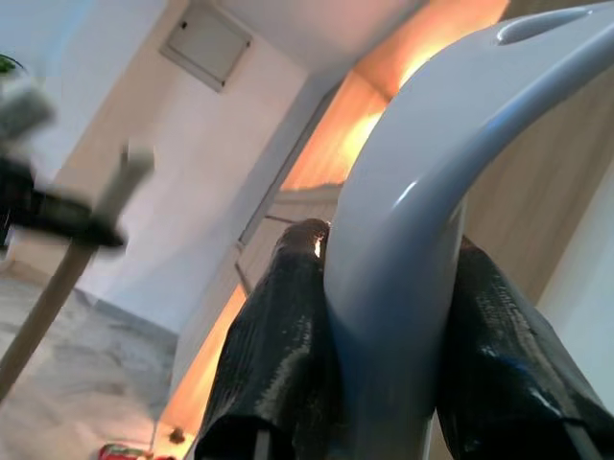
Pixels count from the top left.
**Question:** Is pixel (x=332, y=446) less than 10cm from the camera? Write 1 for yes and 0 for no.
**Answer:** 1

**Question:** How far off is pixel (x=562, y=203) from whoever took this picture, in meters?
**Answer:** That's 0.874m.

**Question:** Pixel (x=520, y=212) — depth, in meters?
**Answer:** Roughly 0.871m.

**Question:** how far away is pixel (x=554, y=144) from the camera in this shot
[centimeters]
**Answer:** Roughly 86.3cm from the viewpoint.

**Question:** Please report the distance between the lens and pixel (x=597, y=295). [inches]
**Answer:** The camera is 31.0in from pixel (x=597, y=295).

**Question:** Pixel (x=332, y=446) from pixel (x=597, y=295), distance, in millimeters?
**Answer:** ~941mm

